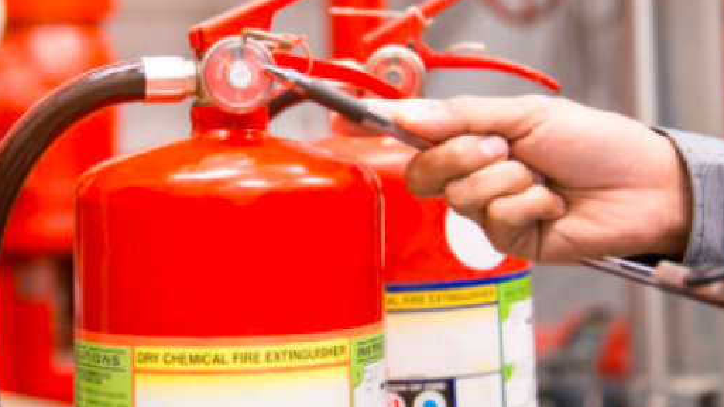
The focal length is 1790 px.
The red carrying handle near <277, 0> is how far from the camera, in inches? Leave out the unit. 38.2
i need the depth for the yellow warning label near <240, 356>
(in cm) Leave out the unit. 91.9
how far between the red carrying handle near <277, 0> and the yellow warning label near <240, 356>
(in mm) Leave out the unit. 195
